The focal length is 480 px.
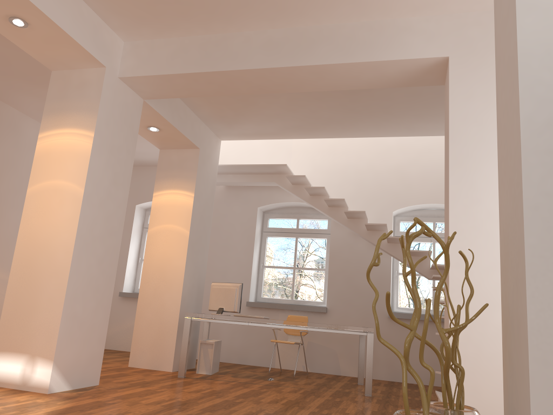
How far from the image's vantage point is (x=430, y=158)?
779 centimetres

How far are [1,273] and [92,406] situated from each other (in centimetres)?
401

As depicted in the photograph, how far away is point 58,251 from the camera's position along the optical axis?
4.27 m

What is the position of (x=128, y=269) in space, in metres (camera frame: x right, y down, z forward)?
(-2.73, 1.15, 8.81)

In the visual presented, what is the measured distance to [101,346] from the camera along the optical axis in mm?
4645

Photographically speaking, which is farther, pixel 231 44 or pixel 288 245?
pixel 288 245

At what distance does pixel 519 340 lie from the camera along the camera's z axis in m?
1.27

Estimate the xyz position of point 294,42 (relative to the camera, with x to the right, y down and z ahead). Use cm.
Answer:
(17, -151, 440)

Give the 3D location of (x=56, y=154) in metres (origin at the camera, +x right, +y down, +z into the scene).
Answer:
(-2.09, -0.50, 4.54)

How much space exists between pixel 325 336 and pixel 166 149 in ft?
12.3

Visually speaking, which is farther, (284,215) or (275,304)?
(284,215)

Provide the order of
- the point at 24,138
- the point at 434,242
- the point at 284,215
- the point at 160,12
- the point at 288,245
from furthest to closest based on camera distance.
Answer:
1. the point at 288,245
2. the point at 284,215
3. the point at 434,242
4. the point at 24,138
5. the point at 160,12

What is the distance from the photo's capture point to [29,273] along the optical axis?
4.30 metres

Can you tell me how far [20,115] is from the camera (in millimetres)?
7007

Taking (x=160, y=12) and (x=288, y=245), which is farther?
(x=288, y=245)

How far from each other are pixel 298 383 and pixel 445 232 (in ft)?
10.0

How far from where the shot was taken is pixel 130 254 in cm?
886

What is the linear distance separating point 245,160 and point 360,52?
4.66 meters

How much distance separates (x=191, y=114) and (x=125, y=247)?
3.52 meters

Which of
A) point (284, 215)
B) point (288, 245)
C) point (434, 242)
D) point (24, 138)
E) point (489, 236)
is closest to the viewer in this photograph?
point (489, 236)

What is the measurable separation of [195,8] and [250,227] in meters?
4.56

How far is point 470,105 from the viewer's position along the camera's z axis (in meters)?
3.84

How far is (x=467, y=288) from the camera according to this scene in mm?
3512
